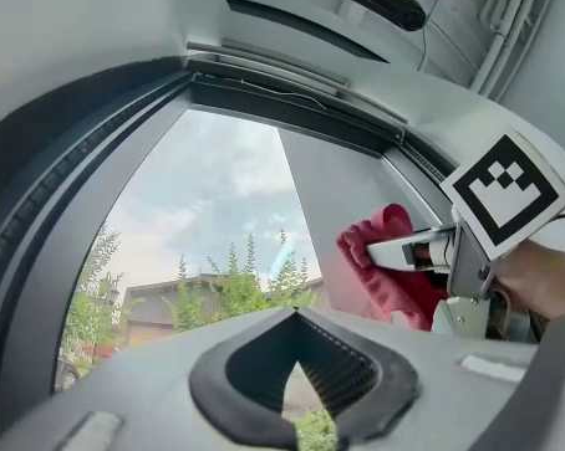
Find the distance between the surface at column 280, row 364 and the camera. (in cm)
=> 9.3 cm
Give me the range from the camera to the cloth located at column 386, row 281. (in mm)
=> 191 mm
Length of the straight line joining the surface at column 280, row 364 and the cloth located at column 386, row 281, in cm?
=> 15.4 cm
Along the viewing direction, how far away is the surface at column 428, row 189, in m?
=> 0.436 m
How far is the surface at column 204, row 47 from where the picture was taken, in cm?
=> 32.8 cm
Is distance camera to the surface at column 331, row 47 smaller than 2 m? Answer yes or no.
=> yes
